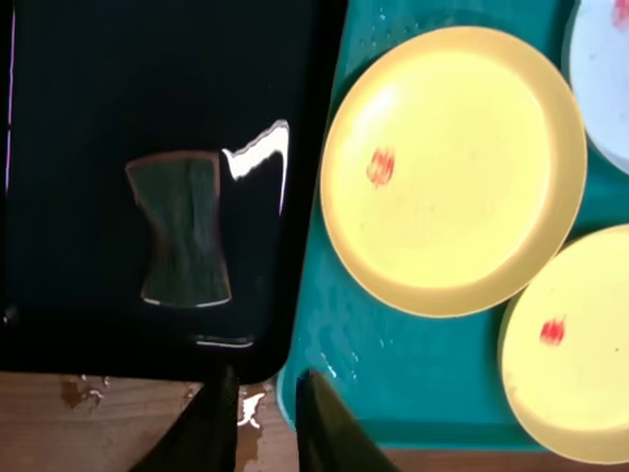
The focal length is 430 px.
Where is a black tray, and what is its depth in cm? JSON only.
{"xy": [58, 106], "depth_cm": 24.8}
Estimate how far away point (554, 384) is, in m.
0.337
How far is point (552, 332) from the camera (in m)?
0.327
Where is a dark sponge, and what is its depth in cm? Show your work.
Location: (181, 230)
Opposite edges: (171, 152), (185, 308)
Size in the image = sqrt((185 - 171)**2 + (308 - 152)**2) = 157 px
True size ~ 9.2 cm
Distance = focal length * true size / size in the image = 430 * 9.2 / 157 = 25.2 cm
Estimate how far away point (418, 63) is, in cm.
26.8
